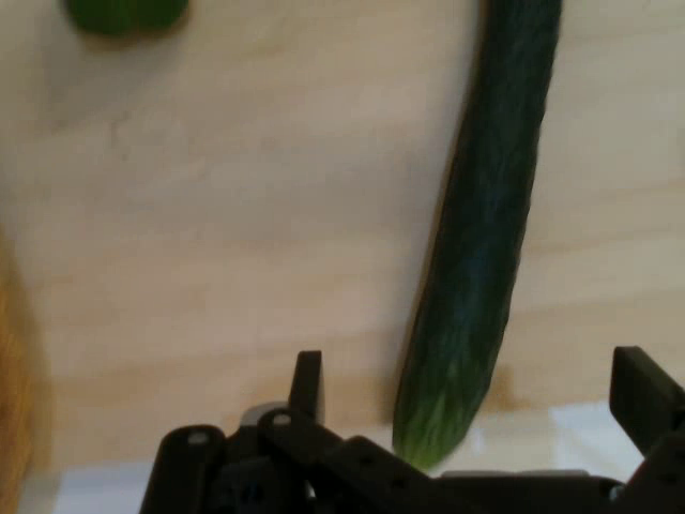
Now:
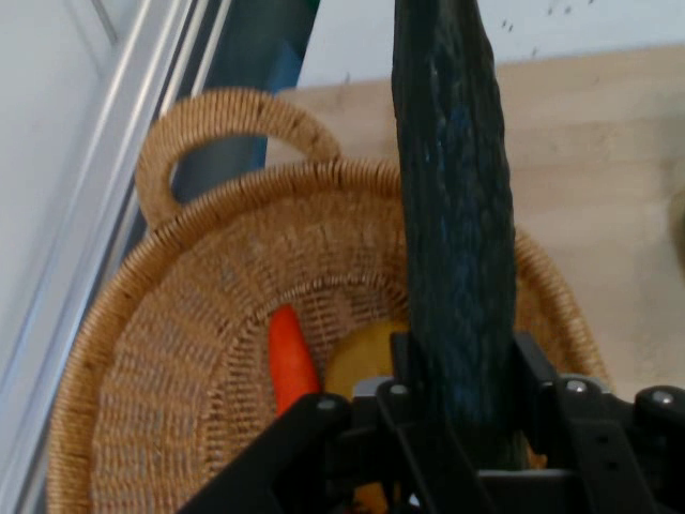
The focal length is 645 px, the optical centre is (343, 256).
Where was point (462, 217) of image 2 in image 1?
moved
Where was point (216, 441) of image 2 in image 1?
out of view
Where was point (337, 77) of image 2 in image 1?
out of view
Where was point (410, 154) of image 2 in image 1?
moved
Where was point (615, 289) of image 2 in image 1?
[7, 67]
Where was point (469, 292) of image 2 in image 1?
moved
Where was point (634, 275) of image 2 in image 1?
[22, 51]
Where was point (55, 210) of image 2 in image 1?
out of view
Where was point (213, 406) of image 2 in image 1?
out of view
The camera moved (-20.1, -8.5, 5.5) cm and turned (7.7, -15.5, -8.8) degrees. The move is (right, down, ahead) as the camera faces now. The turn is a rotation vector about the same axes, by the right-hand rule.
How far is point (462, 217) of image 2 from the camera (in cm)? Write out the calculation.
Match in image 1: it moved, so can't triangulate
Depth by eye ≈ 15.1 cm
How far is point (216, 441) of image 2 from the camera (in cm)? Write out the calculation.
Match in image 1: out of view, so can't triangulate
Depth by eye ≈ 36.2 cm
